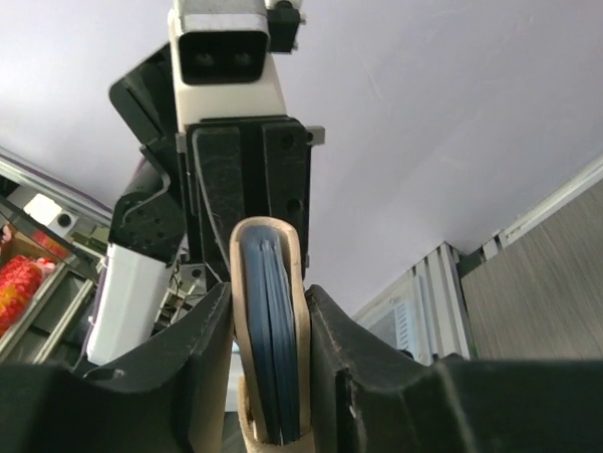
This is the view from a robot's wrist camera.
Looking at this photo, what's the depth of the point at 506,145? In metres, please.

0.620 metres

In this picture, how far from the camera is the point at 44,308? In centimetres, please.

384.4 centimetres

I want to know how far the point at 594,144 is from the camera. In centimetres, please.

60.4 centimetres

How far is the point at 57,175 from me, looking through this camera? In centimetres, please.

73.0 centimetres

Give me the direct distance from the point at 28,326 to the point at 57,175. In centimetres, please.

371.2 centimetres

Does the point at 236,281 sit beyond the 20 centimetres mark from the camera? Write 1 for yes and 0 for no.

0

